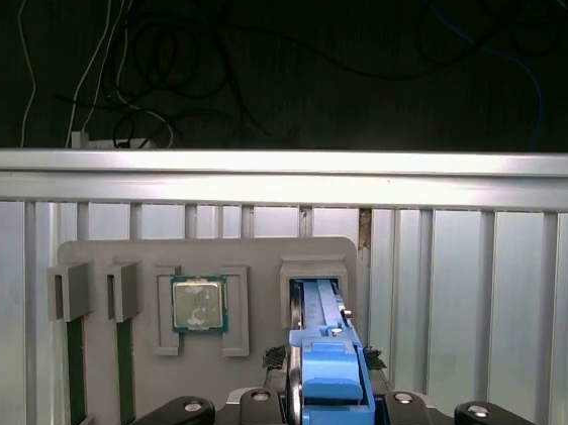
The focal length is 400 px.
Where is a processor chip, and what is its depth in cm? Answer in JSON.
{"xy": [197, 297], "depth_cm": 25.7}
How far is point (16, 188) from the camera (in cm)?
28.6
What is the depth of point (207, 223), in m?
0.275
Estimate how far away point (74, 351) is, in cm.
26.9
